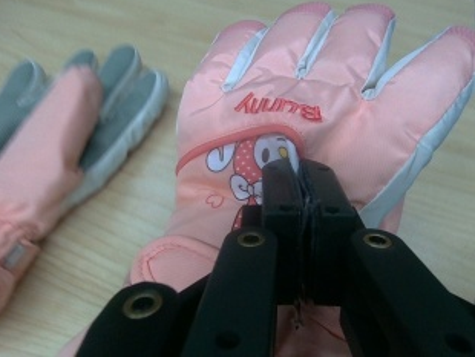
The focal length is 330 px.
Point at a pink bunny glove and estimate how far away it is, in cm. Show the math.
Location: (294, 94)
Opposite edges: (179, 120), (408, 187)
Size in the image = √((408 - 179)² + (187 - 120)²) = 239 px
Physical size ≈ 10.1 cm
Distance = focal length · physical size / size in the image = 330 · 10.1 / 239 = 13.9 cm
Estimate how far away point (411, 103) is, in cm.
12.3
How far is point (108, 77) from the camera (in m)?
0.240
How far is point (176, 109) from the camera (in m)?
0.263
